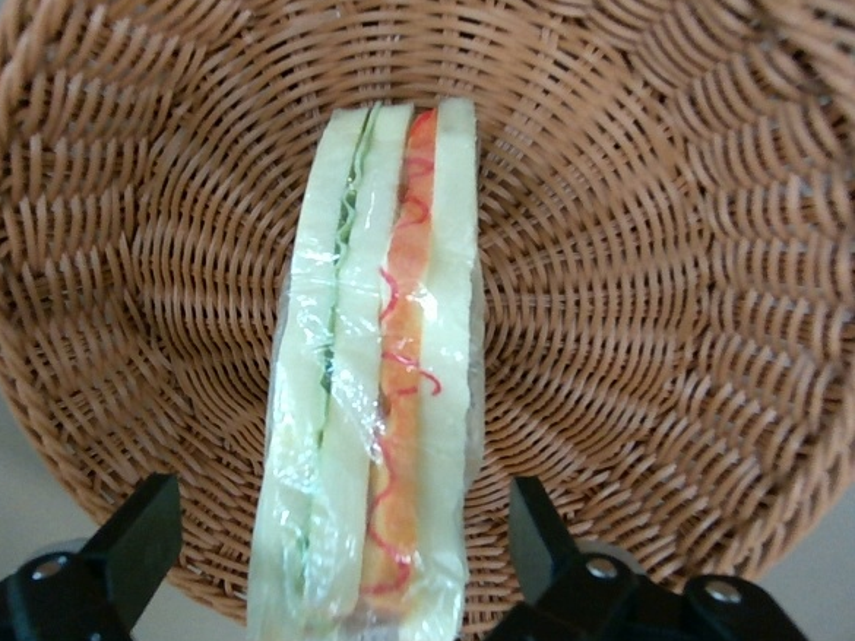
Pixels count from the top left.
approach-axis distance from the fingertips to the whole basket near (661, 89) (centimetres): 3.3
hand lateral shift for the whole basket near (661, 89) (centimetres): 9.8 right
